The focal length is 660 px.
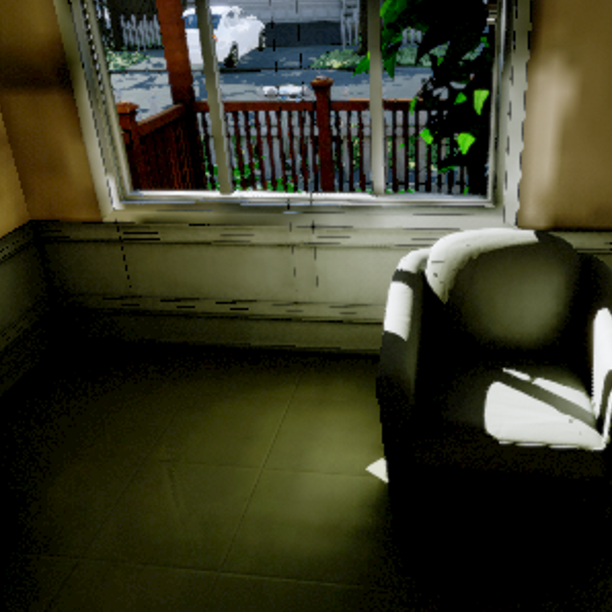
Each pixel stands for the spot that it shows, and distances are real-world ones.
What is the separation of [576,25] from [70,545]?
2698 mm

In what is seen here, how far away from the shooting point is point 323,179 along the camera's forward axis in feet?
16.1

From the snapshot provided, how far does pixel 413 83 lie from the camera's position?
14.4 metres

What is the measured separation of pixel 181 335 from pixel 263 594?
169 cm

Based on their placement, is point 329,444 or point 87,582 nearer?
point 87,582

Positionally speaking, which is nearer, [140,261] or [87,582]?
[87,582]

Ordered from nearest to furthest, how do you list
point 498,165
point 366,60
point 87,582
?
point 87,582 → point 498,165 → point 366,60

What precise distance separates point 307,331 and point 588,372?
151 centimetres

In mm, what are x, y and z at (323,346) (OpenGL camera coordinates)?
(104, -199, -3398)

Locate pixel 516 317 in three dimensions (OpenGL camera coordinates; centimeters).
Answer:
(77, -4, -232)

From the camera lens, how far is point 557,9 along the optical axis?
96.1 inches

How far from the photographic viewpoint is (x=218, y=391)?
126 inches

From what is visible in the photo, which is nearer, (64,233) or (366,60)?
(64,233)

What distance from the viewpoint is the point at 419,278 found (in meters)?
2.47

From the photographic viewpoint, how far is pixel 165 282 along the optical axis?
135 inches

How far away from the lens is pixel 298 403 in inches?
120

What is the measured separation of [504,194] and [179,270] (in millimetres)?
1634

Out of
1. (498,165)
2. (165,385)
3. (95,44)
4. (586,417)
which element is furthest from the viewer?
(165,385)

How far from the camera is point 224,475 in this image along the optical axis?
267 cm

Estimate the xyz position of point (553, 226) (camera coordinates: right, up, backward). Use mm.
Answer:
(1117, 359, -2843)

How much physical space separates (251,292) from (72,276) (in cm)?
96

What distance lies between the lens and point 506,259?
2.31 m

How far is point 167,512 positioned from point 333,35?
69.8ft
